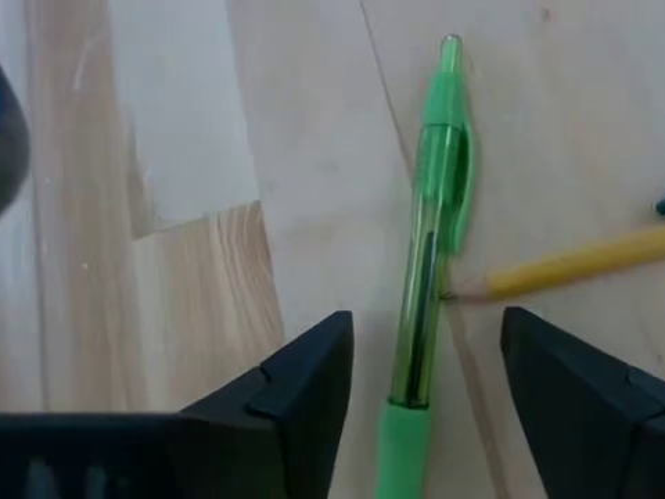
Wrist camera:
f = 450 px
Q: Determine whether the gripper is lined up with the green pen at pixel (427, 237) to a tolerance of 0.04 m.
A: Yes
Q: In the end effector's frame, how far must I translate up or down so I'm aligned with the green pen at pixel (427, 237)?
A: Up 0.02 m
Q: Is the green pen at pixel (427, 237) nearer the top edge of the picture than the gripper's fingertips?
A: Yes
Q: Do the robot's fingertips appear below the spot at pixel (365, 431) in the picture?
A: No
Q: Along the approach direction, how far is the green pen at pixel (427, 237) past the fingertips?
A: Around 0.01 m
